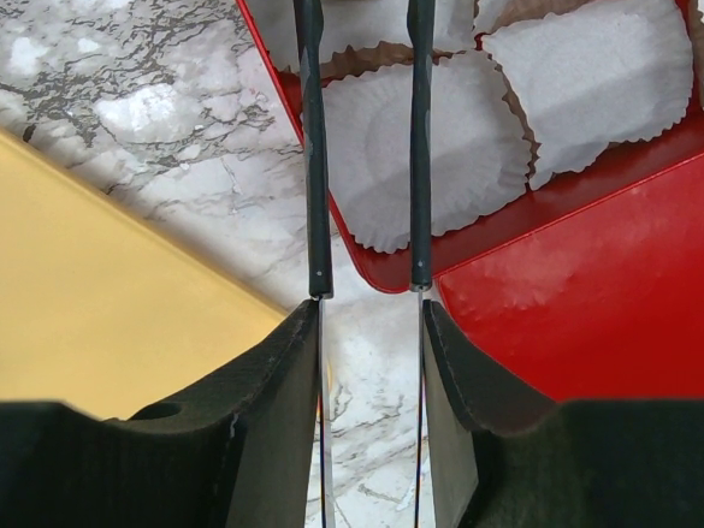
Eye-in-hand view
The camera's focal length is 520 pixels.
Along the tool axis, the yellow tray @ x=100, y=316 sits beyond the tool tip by 4.4 cm.
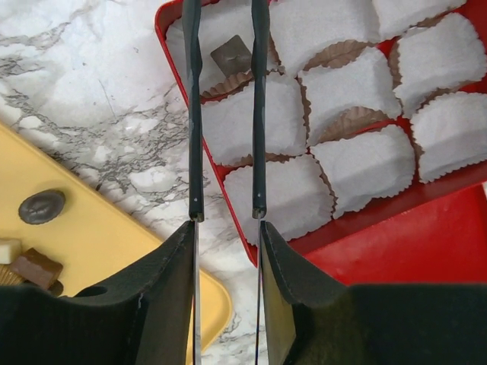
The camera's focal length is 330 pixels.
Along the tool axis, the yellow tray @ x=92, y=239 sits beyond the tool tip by 7.2 cm.
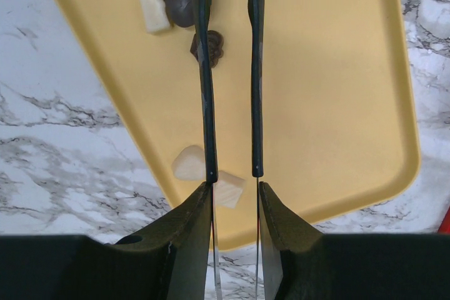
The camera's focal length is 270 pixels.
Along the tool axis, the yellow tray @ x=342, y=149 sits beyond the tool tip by 7.4 cm.
